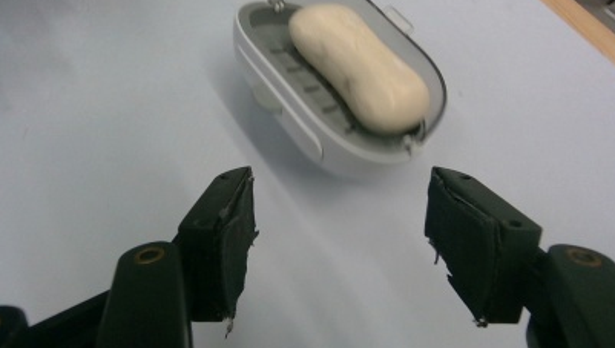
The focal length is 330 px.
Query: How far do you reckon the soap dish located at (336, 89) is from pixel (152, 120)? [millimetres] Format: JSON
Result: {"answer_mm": 126}
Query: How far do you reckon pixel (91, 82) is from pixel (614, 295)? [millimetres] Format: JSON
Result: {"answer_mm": 275}
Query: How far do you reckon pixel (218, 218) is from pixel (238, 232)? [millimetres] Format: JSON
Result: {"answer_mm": 10}
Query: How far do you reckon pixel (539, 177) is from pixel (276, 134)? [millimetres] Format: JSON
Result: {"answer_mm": 179}
